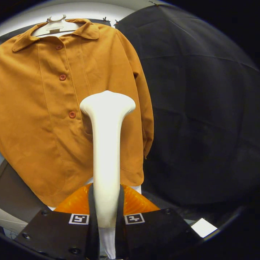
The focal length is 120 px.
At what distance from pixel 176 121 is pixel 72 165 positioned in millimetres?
630

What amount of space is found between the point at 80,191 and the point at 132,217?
0.227ft

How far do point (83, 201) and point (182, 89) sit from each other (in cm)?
70.2

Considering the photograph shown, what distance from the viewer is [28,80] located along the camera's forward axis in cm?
16.3

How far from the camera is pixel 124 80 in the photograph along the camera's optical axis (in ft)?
0.926

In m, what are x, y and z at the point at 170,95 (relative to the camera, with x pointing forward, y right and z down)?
(0.668, 0.253, -0.238)

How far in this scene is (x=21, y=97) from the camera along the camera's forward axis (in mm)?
165

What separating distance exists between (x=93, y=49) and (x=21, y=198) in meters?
0.506

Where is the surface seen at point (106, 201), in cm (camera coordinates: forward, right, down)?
(9.6, -2.0, 8.2)

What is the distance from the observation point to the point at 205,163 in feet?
1.936

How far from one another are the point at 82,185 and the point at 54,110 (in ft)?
0.781

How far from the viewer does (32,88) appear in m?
0.175

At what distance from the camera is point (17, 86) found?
15.1 cm

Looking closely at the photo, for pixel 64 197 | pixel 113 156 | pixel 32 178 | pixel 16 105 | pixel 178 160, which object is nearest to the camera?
pixel 113 156

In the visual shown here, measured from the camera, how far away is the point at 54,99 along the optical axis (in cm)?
20.9

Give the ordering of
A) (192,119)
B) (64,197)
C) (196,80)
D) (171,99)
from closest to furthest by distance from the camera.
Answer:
(64,197) → (196,80) → (192,119) → (171,99)

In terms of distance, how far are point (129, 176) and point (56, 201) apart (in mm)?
246

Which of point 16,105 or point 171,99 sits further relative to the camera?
point 171,99

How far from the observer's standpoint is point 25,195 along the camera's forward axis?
0.183 m

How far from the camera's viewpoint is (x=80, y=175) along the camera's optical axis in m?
0.267

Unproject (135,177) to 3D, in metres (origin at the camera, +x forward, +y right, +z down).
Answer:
(0.340, 0.022, 0.169)

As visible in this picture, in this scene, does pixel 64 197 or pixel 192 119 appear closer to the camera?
pixel 64 197

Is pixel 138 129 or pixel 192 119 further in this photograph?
pixel 192 119
